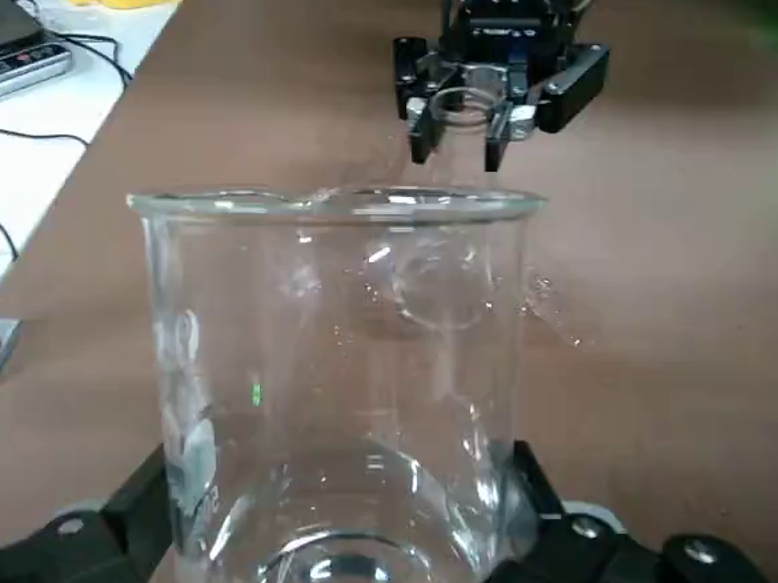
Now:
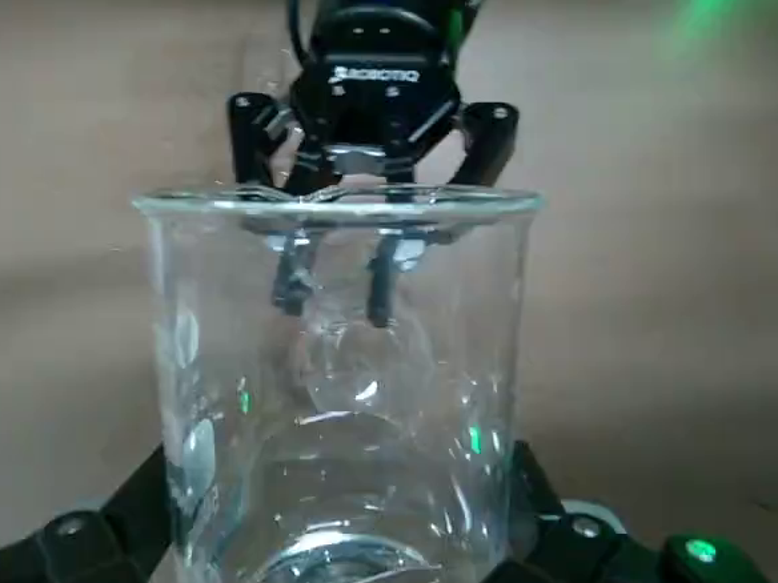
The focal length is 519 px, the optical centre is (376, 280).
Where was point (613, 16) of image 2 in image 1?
[735, 130]
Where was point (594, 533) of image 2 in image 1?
on the gripper
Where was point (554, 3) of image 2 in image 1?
[678, 115]
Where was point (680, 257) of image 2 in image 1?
out of view
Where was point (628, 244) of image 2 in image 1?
[757, 313]
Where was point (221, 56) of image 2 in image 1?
[387, 123]
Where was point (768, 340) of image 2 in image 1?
out of view
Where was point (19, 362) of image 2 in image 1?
hidden
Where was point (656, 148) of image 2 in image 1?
out of view
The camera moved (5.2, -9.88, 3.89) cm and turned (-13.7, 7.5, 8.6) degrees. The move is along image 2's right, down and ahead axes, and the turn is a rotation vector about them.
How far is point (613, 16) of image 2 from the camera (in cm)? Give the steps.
In image 1: (735, 130)
Lens distortion: small
Without the rotation = (735, 130) rotated by (13.7, -7.5, -8.6) degrees = (640, -50)
Parallax in y = -50 − 16 = -66 px
Pixels from centre = -50 − 280 = -330 px
Depth = (focal length × move down − pixels from centre × move ahead) ÷ parallax = (519 × (-9.88) − (-330) × 3.89) ÷ (-66) = (-5127.72 − (-1283.7)) ÷ (-66) = -3844.02 ÷ (-66) = 58.2 cm
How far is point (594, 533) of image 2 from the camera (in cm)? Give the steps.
In image 1: it moves with the camera, so can't triangulate
Depth ≈ 9.4 cm
